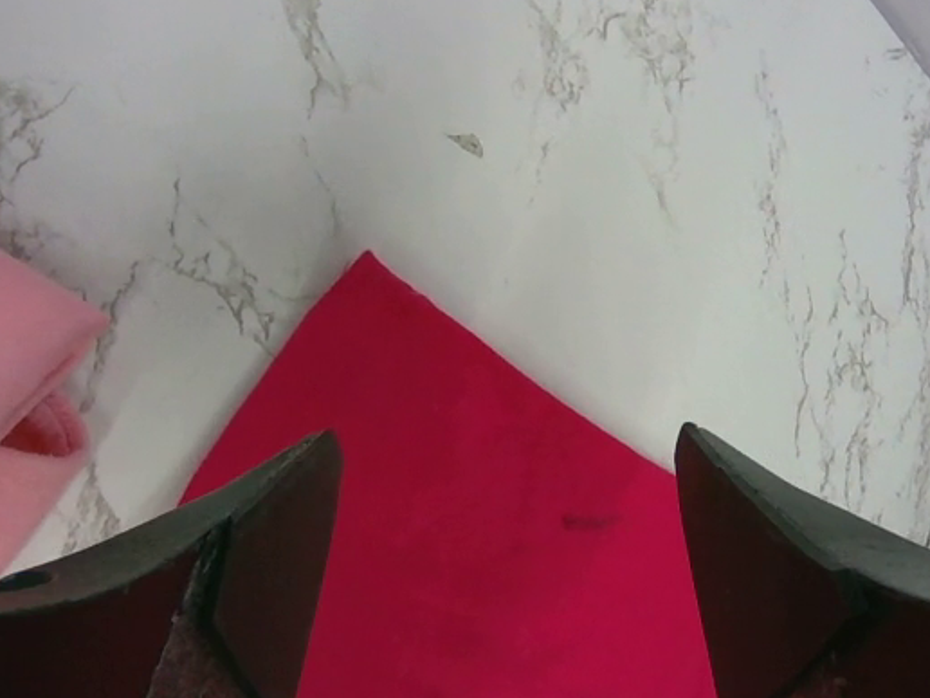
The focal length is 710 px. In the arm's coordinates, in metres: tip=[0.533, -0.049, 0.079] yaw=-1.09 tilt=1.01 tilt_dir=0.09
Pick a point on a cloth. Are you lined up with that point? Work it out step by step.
Cloth: pixel (509, 637)
Going straight down, the gripper lands at: (401, 432)
Gap right in the picture ≈ 0.036 m
Gap up in the picture ≈ -0.066 m
Picture right, in the arm's axes = (cos(yaw), sin(yaw)) = (cos(-1.09), sin(-1.09)) = (0.462, -0.887)
Picture up, in the arm's axes = (-sin(yaw), cos(yaw)) = (0.887, 0.462)
Move = gap right × picture right + gap up × picture up = 0.036 × (0.462, -0.887) + (-0.066) × (0.887, 0.462) = (-0.042, -0.062) m
Target = tip + move = (0.533, -0.049) + (-0.042, -0.062) = (0.491, -0.111) m
Distance to move = √((-0.042)² + (-0.062)²) = 0.075 m
Lined up (within 0.02 m)? 0.075 ≥ 0.02, so no
